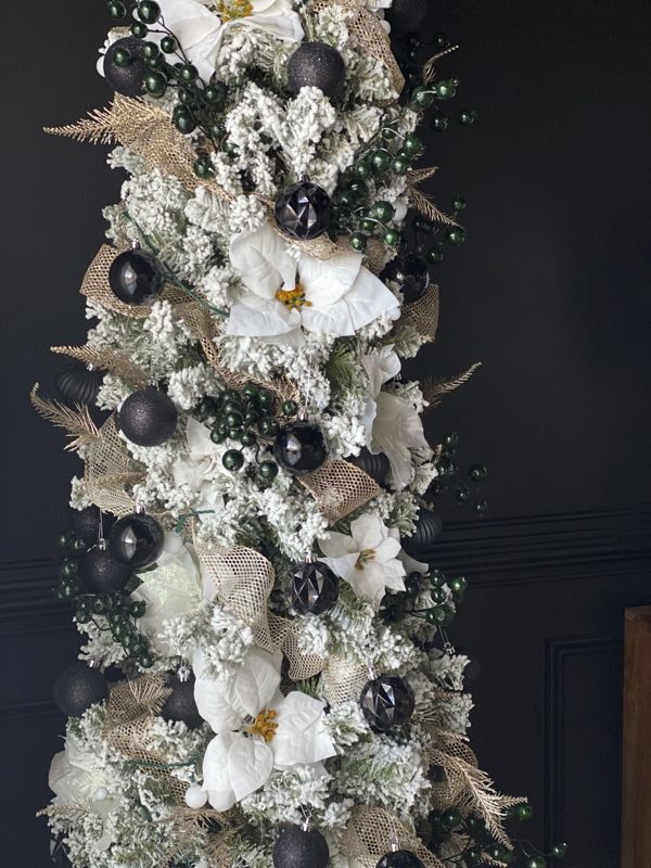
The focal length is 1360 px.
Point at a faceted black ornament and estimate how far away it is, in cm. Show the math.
Pixel: (303, 211)
Edge pixels: (295, 238), (313, 183)
Span in pixels = sqrt((313 - 295)^2 + (238 - 183)^2) = 58 px
Real span ≈ 6.0 cm
Distance from the camera = focal length * real span / span in pixels = 1360 * 6.0 / 58 = 140.7 cm
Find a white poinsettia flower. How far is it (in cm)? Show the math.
Pixel: (302, 291)
Edge pixels: (243, 282), (397, 306)
Span in pixels = sqrt((397 - 243)^2 + (306 - 282)^2) = 156 px
Real span ≈ 17.1 cm
Distance from the camera = focal length * real span / span in pixels = 1360 * 17.1 / 156 = 149.1 cm
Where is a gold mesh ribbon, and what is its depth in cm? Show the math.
Pixel: (340, 488)
Edge pixels: (301, 482), (381, 492)
Span in pixels = sqrt((381 - 301)^2 + (492 - 482)^2) = 81 px
Real span ≈ 9.0 cm
Distance from the camera = focal length * real span / span in pixels = 1360 * 9.0 / 81 = 151.1 cm
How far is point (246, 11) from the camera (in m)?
1.476
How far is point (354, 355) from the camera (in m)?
1.515
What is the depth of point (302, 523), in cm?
149.2
